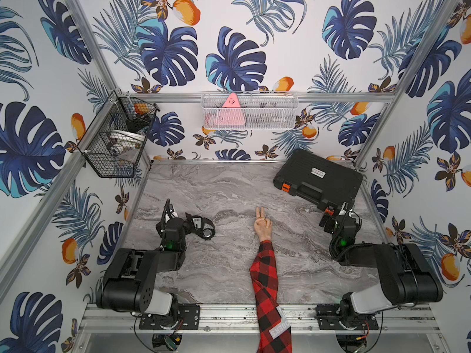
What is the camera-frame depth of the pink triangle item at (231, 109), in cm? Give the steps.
Opposite edges: (231, 93), (231, 125)
Real size ≈ 12.9 cm
Apparent size = 125 - 93 = 32 px
Focal length ≈ 220 px
Depth = focal length × real size / apparent size = 220 × 12.9 / 32 = 88.7 cm
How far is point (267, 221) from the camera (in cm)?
95.9
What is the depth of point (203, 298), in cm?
80.7
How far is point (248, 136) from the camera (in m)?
1.150
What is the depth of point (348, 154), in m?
1.264
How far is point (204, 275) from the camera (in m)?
0.859
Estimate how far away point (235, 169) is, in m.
1.219
